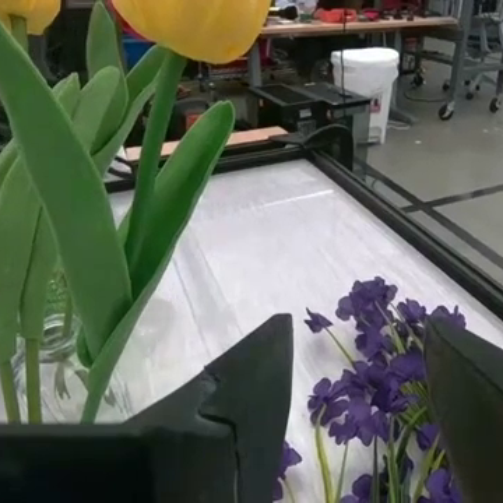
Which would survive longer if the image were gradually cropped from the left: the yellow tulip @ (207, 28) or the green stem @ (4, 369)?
the yellow tulip
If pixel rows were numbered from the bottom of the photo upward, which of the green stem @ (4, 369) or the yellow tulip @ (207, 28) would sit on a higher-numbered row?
the yellow tulip
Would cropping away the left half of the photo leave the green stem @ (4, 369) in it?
no
